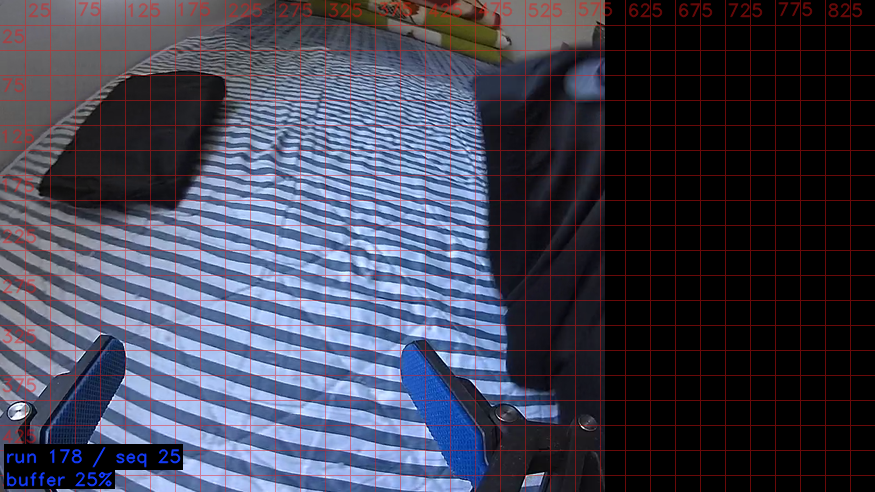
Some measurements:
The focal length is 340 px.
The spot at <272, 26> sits 102.0 cm from the camera.
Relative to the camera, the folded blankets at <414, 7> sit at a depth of 115.1 cm.
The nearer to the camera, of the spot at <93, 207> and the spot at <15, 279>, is the spot at <15, 279>.
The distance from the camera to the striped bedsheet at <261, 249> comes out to 32.8 cm.
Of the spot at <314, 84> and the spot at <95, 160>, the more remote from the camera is the spot at <314, 84>.
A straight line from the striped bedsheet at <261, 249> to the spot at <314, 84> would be 45.3 cm long.
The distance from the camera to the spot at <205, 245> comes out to 32.0 cm.
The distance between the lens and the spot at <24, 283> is 25.1 cm.
